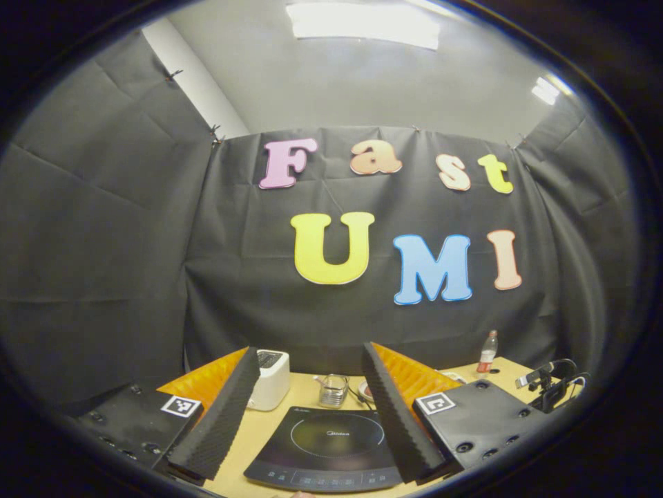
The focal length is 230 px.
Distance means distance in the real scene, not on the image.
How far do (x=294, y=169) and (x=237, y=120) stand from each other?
1.845 metres

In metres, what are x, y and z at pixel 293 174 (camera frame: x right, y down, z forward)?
(-0.187, -0.429, 1.052)

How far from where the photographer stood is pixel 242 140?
1.150m

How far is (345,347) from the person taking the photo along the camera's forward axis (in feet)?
2.786

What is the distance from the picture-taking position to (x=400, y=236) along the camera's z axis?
0.940 m

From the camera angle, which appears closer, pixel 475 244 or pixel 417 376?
pixel 417 376

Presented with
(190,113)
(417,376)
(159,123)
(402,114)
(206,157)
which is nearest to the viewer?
(417,376)

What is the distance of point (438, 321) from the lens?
0.836 metres

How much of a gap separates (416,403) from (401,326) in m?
0.873

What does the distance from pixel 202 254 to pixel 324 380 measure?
84.4 centimetres

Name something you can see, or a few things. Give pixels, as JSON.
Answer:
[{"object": "cooktop", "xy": [325, 449]}]

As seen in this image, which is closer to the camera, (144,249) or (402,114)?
(144,249)

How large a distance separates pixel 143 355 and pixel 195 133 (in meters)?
1.319

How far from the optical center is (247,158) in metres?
1.102

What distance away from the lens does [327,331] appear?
87.0 cm

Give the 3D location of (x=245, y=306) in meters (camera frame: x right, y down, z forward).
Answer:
(-0.382, 0.297, 0.908)

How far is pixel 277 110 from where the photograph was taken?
2061 mm

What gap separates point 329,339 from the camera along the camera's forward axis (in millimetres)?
861
